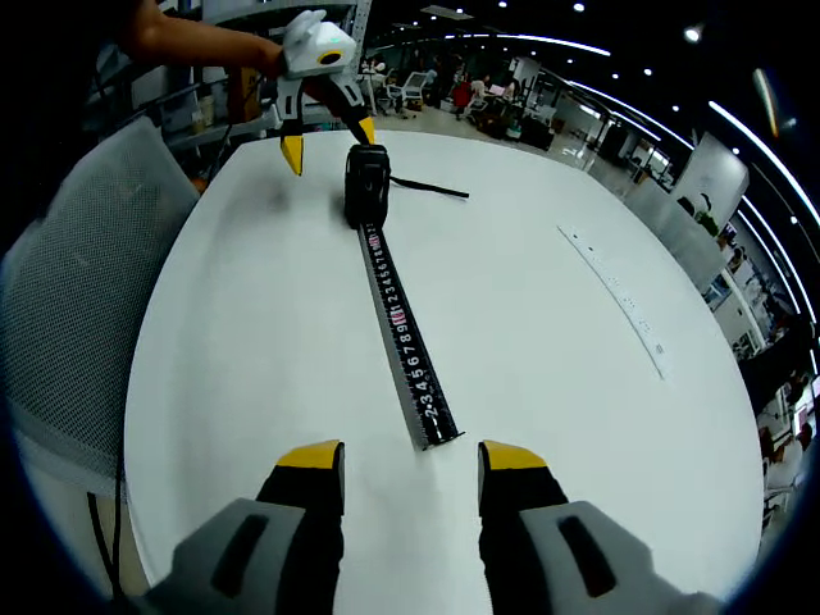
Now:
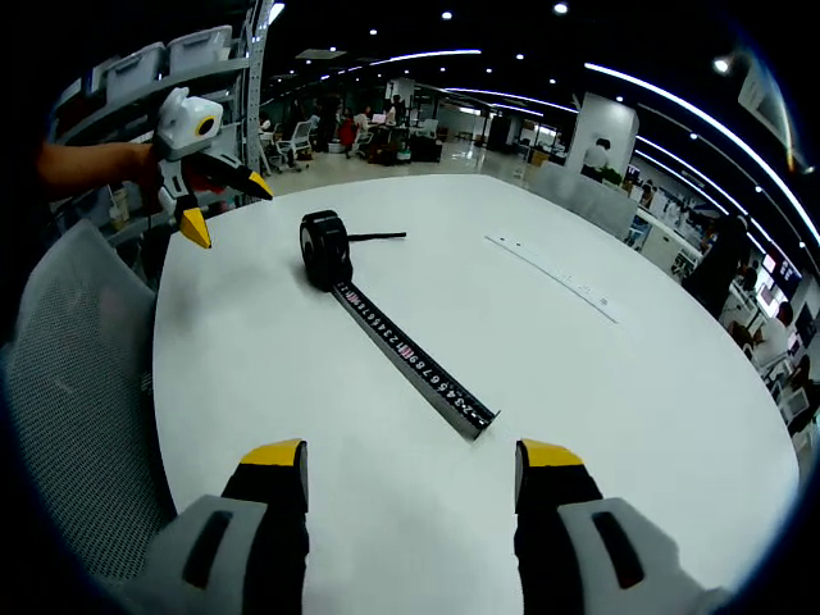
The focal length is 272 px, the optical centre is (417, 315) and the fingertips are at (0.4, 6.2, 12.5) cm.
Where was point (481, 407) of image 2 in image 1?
[448, 416]
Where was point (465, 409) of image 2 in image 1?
[429, 411]
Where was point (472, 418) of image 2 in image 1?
[430, 425]
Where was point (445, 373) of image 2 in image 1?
[427, 358]
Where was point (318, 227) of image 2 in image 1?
[360, 158]
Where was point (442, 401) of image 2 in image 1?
[407, 391]
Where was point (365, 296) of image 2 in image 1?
[386, 244]
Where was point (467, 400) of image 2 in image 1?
[436, 401]
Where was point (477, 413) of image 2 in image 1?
[439, 421]
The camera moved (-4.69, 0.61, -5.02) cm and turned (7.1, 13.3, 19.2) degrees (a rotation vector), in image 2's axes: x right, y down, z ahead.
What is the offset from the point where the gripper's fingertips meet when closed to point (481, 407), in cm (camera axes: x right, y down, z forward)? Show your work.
In image 1: (448, 416)
Lens distortion: small
Corrected for the turn = (448, 416) rotated by (-7.1, -13.3, -19.2) degrees = (424, 448)
Parallax in x = 424 - 481 = -57 px
Pixels from centre = 424 - 417 = 7 px
Depth = (focal length * move right - pixels from centre * move ahead) / parallax = (272 * (-4.69) - 7 * (-5.02)) / (-57) = (-1275.68 - (-35.14)) / (-57) = -1240.54 / (-57) = 21.8 cm
Right of the camera ~ 5.5 cm
Down from the camera ~ 7.8 cm
From the fingertips = (right, down, depth) - fingertips = (5.5, 7.8, 21.8) - (0.4, 6.2, 12.5) = (5.1, 1.6, 9.3) cm
Between the fingers? no
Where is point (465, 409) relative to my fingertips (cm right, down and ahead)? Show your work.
In image 1: (429, 411)
Lens distortion: small
Corrected for the turn = (429, 411) rotated by (-7.1, -13.3, -19.2) degrees = (404, 451)
Parallax in x = 404 - 465 = -61 px
Pixels from centre = 404 - 417 = -13 px
Depth = (focal length * move right - pixels from centre * move ahead) / parallax = (272 * (-4.69) - (-13) * (-5.02)) / (-61) = (-1275.68 - 65.26) / (-61) = -1340.94 / (-61) = 22.0 cm
Right of the camera ~ 4.2 cm
Down from the camera ~ 8.0 cm
From the fingertips = (right, down, depth) - fingertips = (4.2, 8.0, 22.0) - (0.4, 6.2, 12.5) = (3.8, 1.8, 9.5) cm
Between the fingers? no
